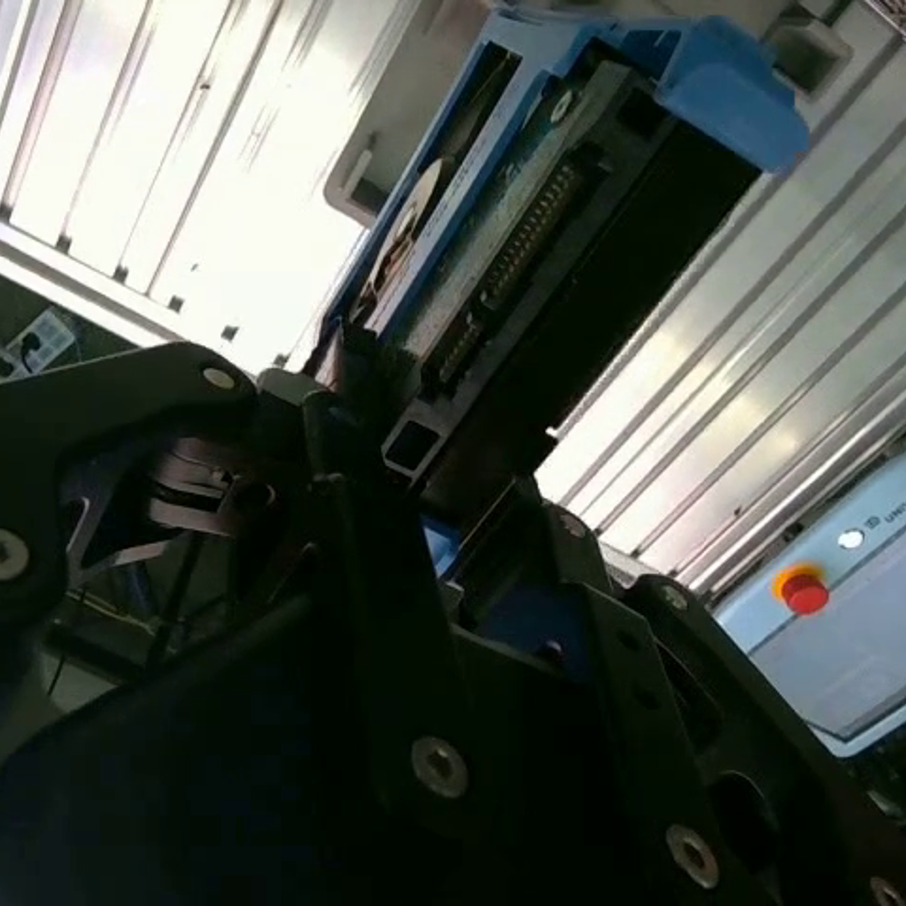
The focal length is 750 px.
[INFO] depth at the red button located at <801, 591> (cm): 53.3
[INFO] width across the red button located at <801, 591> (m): 0.035
